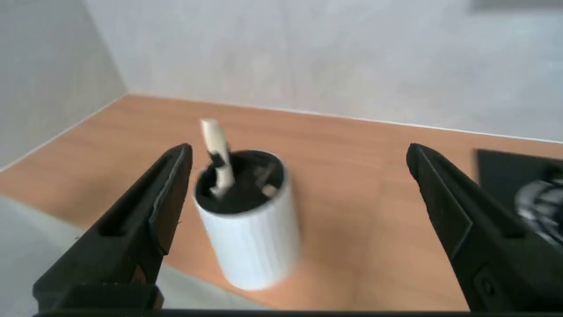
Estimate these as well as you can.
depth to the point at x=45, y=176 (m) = 0.910
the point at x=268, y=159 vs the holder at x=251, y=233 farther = point at x=268, y=159
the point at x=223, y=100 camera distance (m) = 1.055
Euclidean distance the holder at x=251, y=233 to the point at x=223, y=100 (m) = 0.740
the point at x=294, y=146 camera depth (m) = 0.866
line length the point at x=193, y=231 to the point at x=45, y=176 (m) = 0.627
